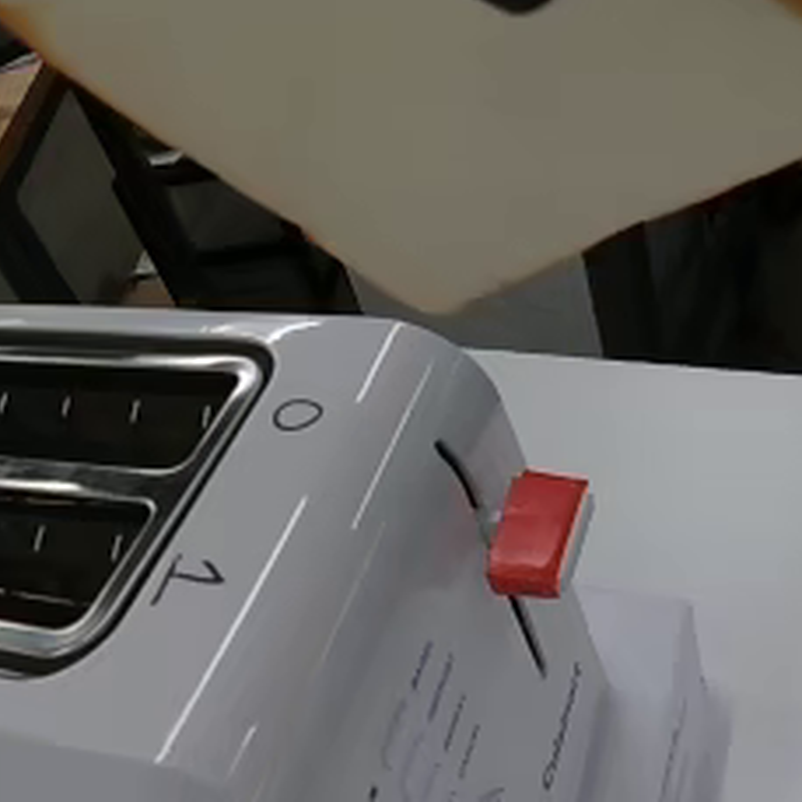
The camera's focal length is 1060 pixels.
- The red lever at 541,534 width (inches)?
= 0.8
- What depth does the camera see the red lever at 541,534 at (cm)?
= 27.9
